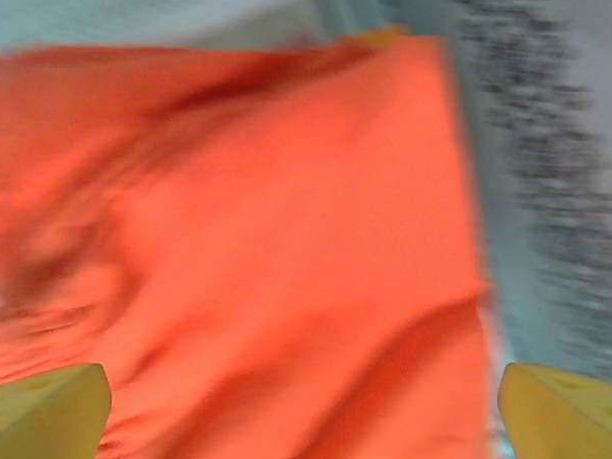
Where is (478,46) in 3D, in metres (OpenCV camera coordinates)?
(0.110, -0.117, 0.254)

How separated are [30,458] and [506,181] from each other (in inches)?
11.69

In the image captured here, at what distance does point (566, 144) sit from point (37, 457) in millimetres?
261

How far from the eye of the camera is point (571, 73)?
20.0 centimetres

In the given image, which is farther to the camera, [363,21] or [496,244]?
[496,244]

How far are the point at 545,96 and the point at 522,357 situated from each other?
0.250 m

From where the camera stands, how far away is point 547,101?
22.1cm

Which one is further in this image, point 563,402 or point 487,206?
point 487,206

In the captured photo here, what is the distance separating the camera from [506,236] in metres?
0.311

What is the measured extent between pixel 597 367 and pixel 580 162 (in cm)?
15.2

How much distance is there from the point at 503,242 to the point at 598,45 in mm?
168

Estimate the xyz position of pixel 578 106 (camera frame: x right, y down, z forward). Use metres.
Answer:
(0.140, -0.063, 0.205)

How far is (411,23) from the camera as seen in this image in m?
0.306

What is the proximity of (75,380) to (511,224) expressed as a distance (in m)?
0.301

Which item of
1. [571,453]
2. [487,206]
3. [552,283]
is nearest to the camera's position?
[571,453]

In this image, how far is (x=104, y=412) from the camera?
89 millimetres

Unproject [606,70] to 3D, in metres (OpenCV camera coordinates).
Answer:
(0.138, -0.073, 0.184)

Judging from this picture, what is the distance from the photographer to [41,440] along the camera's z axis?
0.070 meters

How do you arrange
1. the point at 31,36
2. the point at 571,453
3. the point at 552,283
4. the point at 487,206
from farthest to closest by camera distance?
the point at 487,206 > the point at 552,283 > the point at 31,36 > the point at 571,453

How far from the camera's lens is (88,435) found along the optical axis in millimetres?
86

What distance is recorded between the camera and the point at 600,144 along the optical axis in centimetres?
20.2

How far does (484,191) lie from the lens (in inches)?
12.38

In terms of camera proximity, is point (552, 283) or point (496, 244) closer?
point (552, 283)
